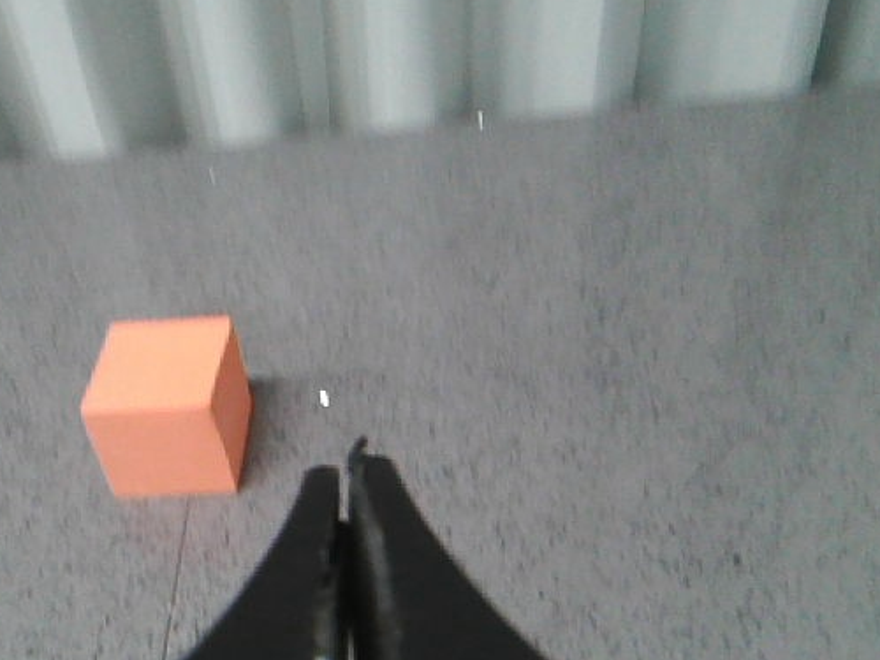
Sideways move to line up with the orange cube at (166, 405), please. Measure in centimetres. Answer in a sentence.
Answer:
To line the gripper up with the orange cube at (166, 405), it needs to move 7.9 cm left.
The orange cube at (166, 405): how far in front of the fingers, along the direction the hand points (centimetres)? Answer in a sentence.
Answer:
In the gripper's forward direction, the gap from the tips to the orange cube at (166, 405) measures 24.1 cm.
